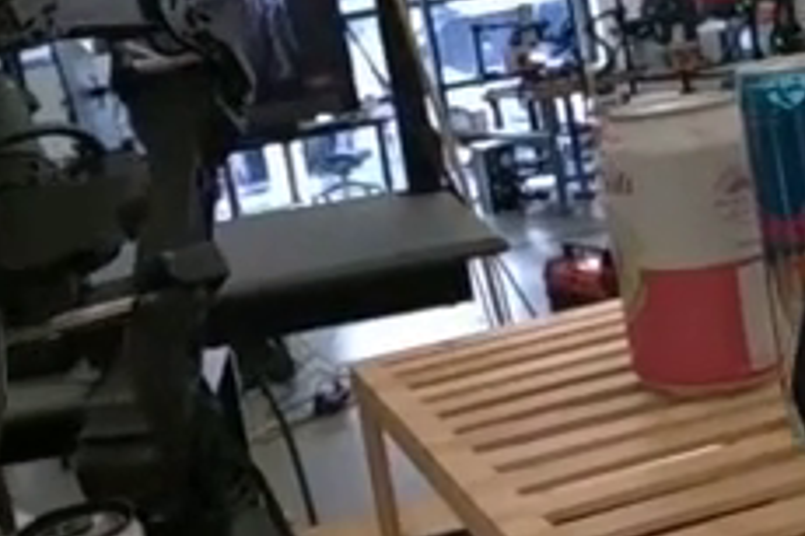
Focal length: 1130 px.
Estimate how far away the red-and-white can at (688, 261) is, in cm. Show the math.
True size ≈ 12.1 cm
Endpoints: (661, 101), (711, 391)
Size in the image = √((711 − 661)² + (391 − 101)²) = 294 px
Distance from the camera = focal length × true size ÷ size in the image = 1130 × 12.1 ÷ 294 = 46.5 cm
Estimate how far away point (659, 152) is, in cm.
46.3
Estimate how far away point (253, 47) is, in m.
1.27
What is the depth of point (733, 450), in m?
0.41
